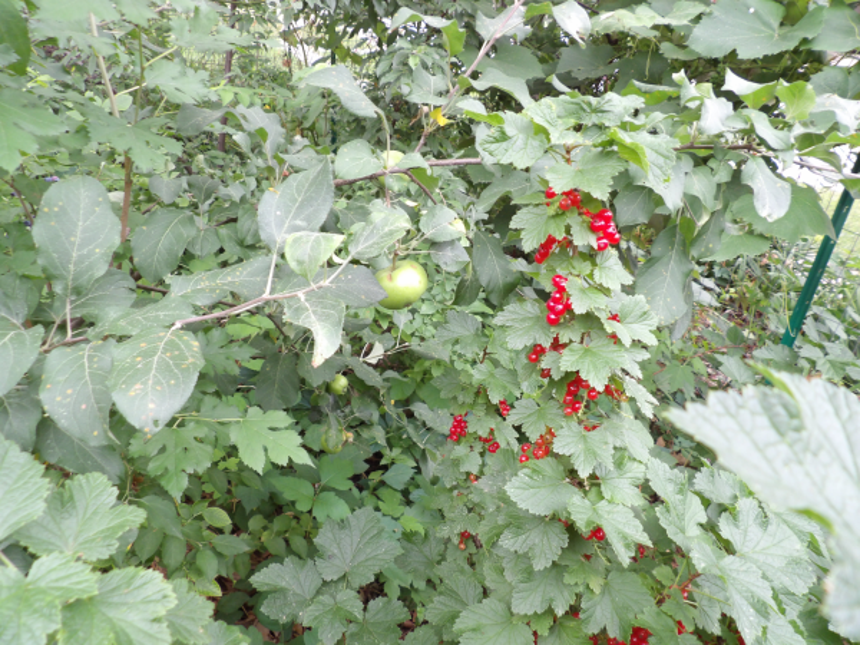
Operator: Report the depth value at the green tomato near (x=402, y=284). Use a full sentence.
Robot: The camera sees the green tomato near (x=402, y=284) at a depth of 482 millimetres.
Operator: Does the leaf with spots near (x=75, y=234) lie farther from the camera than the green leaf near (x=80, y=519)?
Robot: Yes
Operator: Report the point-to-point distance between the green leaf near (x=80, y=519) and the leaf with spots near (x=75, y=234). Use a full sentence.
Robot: Taking depth into account, the green leaf near (x=80, y=519) and the leaf with spots near (x=75, y=234) are 171 millimetres apart.
